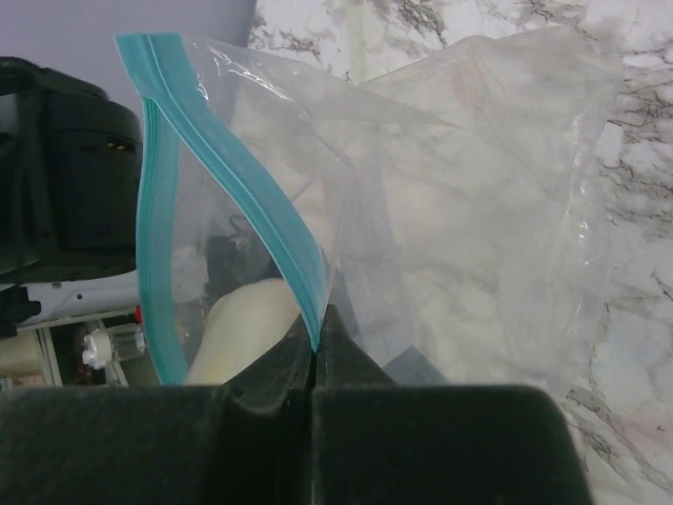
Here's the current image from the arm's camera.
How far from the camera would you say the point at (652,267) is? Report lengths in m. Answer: Around 0.289 meters
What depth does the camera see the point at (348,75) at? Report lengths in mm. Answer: Around 493 millimeters
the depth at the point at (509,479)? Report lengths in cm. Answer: Around 2.9 centimeters
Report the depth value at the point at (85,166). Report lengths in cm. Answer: Around 16.8 centimeters
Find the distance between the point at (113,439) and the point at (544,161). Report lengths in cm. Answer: Around 36.9 centimeters
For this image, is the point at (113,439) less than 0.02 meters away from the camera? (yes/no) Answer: No
